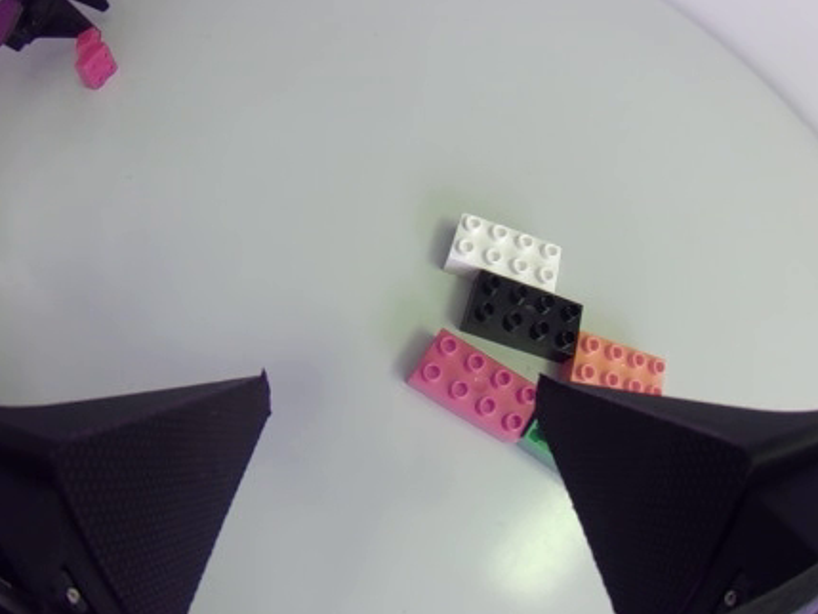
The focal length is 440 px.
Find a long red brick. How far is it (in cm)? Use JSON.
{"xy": [471, 382], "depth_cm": 20.8}
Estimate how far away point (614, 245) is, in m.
0.27
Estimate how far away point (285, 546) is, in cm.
18.3
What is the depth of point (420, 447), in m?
0.21
